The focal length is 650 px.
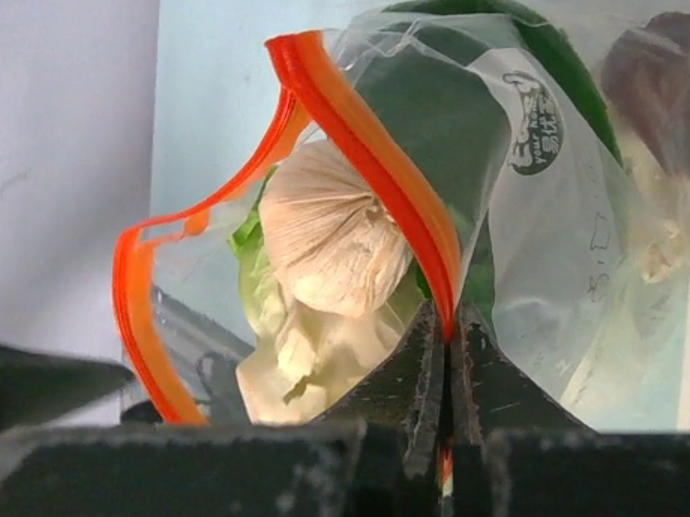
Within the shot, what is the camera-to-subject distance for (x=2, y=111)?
67.4cm

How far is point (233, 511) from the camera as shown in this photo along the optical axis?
3.4 centimetres

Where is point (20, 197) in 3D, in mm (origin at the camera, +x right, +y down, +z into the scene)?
(-320, -63, 706)

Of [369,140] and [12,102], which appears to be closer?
[369,140]

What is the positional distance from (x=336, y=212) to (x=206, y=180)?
52.6 centimetres

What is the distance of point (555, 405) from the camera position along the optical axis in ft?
0.27

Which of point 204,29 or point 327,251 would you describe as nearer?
point 327,251

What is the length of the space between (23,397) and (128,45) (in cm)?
52.7

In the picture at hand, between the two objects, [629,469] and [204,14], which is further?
[204,14]

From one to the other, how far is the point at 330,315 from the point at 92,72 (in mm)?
637

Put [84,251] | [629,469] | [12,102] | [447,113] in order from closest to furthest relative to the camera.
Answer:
[629,469]
[447,113]
[12,102]
[84,251]

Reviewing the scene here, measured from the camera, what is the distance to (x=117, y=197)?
0.77 metres

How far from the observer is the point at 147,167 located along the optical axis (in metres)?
0.78

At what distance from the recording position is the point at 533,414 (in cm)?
8.0

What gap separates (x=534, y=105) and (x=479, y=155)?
1.21 inches

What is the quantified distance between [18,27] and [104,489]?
72.8 centimetres

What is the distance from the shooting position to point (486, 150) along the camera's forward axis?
147 mm

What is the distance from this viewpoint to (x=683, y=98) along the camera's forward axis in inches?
11.42

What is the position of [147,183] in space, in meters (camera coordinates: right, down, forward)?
(-0.221, -0.087, 0.783)

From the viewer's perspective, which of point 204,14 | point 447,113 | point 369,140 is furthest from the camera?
point 204,14

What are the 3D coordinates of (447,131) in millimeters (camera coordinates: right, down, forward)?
(24, -30, 147)

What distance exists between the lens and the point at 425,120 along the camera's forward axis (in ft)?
0.48

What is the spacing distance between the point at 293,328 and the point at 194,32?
0.55 m
